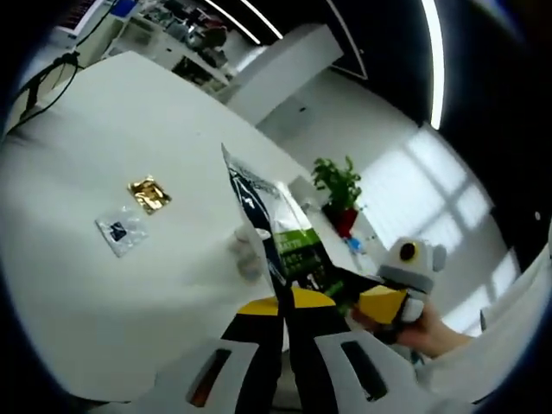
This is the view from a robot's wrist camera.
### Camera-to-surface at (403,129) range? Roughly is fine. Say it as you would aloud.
two hundred sixteen centimetres

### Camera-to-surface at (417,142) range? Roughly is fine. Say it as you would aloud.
two hundred centimetres

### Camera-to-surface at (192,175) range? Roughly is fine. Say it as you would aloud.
thirty-eight centimetres

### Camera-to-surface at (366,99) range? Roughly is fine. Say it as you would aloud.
two hundred fifty-eight centimetres

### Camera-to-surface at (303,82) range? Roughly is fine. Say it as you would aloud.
two hundred fifty-six centimetres

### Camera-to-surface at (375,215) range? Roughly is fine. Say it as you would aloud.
two hundred twenty-four centimetres

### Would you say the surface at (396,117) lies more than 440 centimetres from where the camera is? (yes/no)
no

